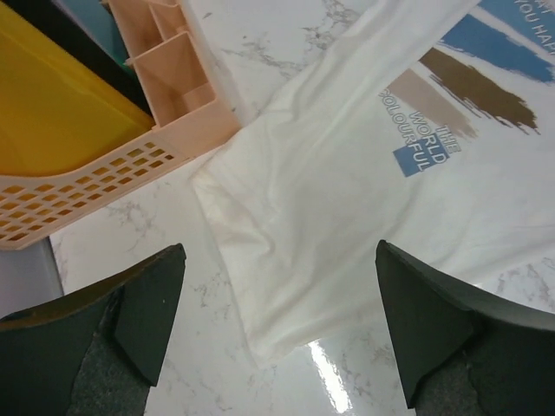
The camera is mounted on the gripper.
viewer distance to the peach organizer @ 173,82: 38.0 cm
farther from lens, the point at 258,270 or the point at 30,137: The point at 258,270
line length the peach organizer @ 173,82 to the point at 477,115: 33.3 cm
